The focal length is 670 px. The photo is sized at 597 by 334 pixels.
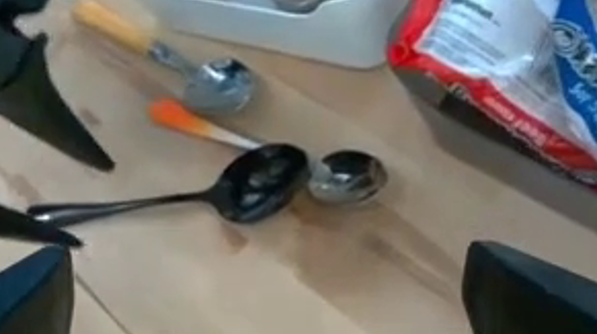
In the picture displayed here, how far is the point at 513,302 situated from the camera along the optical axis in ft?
0.342

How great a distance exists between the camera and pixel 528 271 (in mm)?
102

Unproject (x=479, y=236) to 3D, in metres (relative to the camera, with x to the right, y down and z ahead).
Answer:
(0.089, 0.035, 0.346)

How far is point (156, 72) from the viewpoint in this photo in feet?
1.473

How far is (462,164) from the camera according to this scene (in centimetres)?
36.2

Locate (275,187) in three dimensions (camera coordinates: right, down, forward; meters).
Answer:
(-0.013, 0.011, 0.362)

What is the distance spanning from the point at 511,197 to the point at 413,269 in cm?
6.1

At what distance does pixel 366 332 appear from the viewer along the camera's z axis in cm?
34.2

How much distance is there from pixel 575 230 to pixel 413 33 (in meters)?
0.124

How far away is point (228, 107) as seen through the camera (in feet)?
1.312

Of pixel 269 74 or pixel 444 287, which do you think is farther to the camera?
pixel 269 74

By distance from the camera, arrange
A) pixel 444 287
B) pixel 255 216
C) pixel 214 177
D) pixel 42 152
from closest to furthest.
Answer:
pixel 444 287 → pixel 255 216 → pixel 214 177 → pixel 42 152

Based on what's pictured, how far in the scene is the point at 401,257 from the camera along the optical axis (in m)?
0.352

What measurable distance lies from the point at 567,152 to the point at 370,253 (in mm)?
108

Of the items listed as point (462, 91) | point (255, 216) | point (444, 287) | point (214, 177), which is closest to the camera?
point (462, 91)

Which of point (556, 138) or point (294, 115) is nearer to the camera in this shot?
point (556, 138)

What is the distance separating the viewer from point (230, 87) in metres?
0.396

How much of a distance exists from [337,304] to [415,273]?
43 millimetres

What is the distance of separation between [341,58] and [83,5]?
21.8 centimetres

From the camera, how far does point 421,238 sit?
1.159 feet

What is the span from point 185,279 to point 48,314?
0.297 m

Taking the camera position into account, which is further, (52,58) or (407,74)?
(52,58)

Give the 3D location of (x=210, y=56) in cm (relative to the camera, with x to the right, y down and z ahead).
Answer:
(-5.9, -7.4, 44.2)
